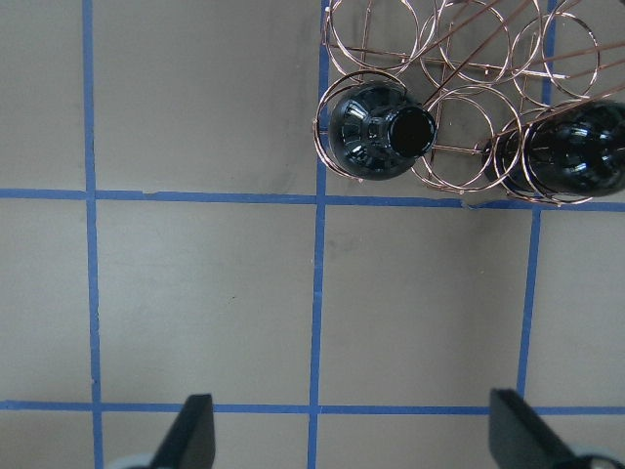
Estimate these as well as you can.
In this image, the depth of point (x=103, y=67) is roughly 46.7 cm.
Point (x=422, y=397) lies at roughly 52.2 cm from the camera.
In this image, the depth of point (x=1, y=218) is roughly 48.4 cm.
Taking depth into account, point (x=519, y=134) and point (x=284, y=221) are 24.3 cm apart.
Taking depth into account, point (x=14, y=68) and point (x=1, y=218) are 15.7 cm apart.
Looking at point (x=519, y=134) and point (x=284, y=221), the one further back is point (x=284, y=221).
